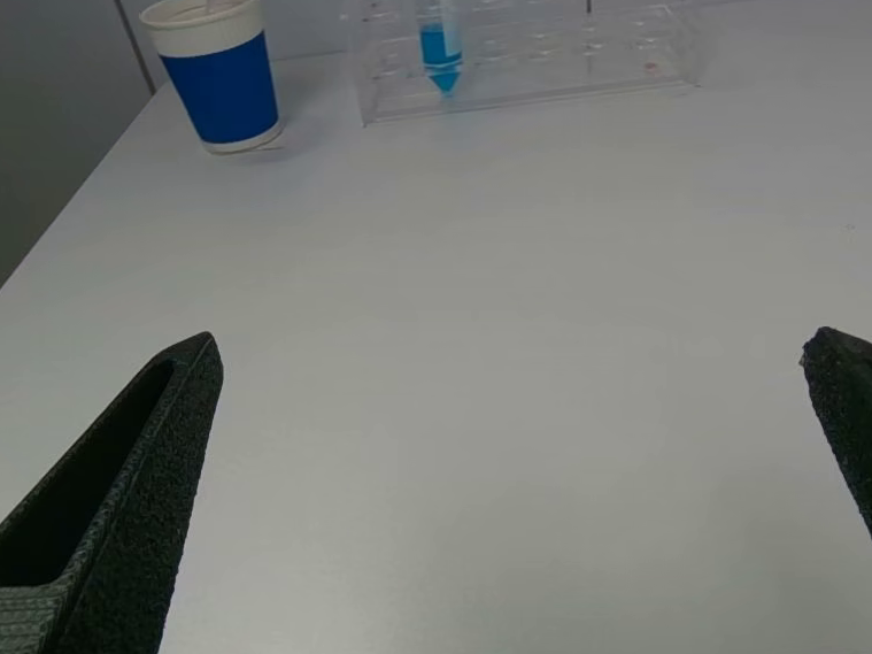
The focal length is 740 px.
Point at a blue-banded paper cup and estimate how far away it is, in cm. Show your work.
Location: (208, 43)
Edge pixels: (171, 78), (268, 62)
Size in pixels = sqrt((268 - 171)^2 + (78 - 62)^2) = 98 px
Physical size: about 6.3 cm
Depth = focal length * physical size / size in pixels = 740 * 6.3 / 98 = 47.6 cm
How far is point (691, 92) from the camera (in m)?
0.495
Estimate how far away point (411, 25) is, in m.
0.542
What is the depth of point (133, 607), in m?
0.086
